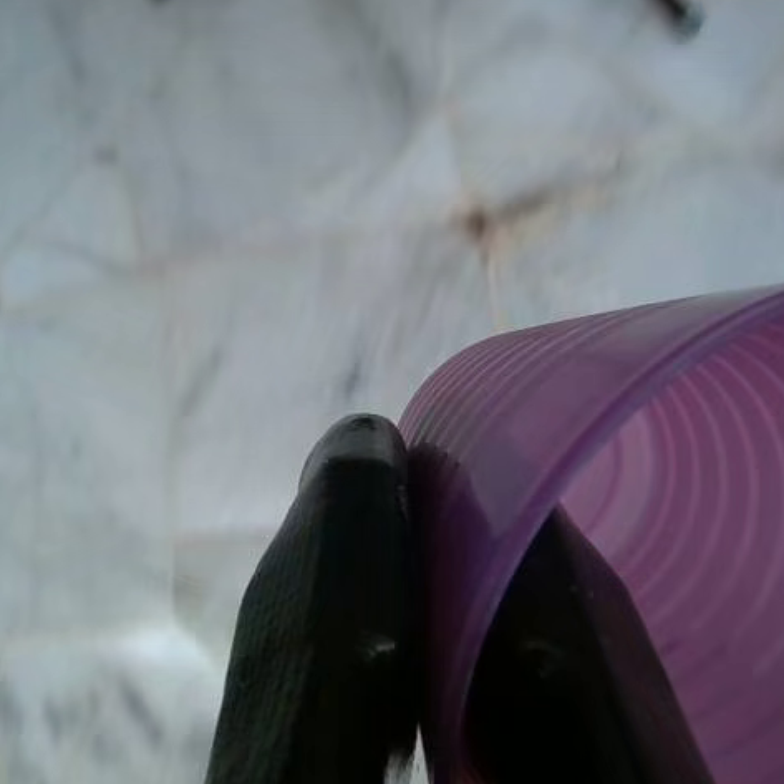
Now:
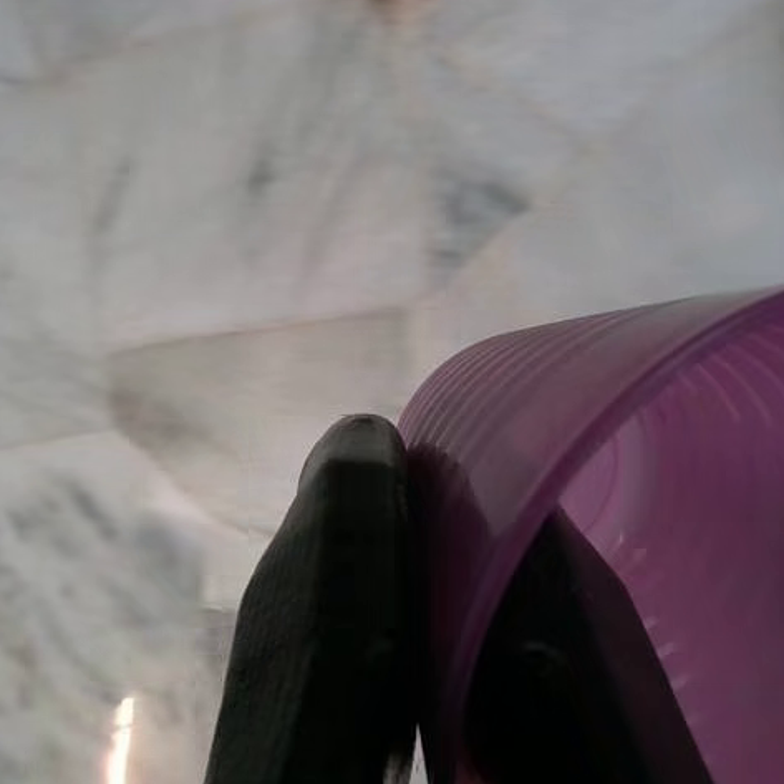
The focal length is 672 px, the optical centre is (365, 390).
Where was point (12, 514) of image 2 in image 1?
[47, 707]
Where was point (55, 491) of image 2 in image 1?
[100, 684]
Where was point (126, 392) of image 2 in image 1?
[192, 580]
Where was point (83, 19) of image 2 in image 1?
[190, 219]
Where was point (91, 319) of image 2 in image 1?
[163, 501]
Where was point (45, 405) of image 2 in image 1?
[102, 588]
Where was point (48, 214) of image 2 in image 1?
[131, 394]
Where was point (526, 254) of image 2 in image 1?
hidden
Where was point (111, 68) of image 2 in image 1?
[212, 265]
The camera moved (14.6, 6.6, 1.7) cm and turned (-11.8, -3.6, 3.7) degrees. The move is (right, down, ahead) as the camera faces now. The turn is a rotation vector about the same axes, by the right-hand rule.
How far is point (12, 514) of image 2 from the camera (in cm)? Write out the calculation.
Same point in image 1: (47, 707)
Lens distortion: small
Corrected for the turn = (47, 707) rotated by (11.8, 3.6, -3.7) degrees = (132, 561)
Parallax in x = 132 - 12 = 120 px
Pixels from centre = 132 - 365 = -233 px
Depth = (focal length × move right - pixels from centre × move ahead) / parallax = (672 × 14.6 - (-233) × 1.7) / 120 = (9811.2 - (-396.1)) / 120 = 10207.3 / 120 = 85.1 cm
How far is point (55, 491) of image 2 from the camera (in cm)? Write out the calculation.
Same point in image 1: (100, 684)
Lens distortion: small
Corrected for the turn = (100, 684) rotated by (11.8, 3.6, -3.7) degrees = (177, 540)
Parallax in x = 177 - 55 = 122 px
Pixels from centre = 177 - 365 = -188 px
Depth = (focal length × move right - pixels from centre × move ahead) / parallax = (672 × 14.6 - (-188) × 1.7) / 122 = (9811.2 - (-319.6)) / 122 = 10130.8 / 122 = 83.0 cm
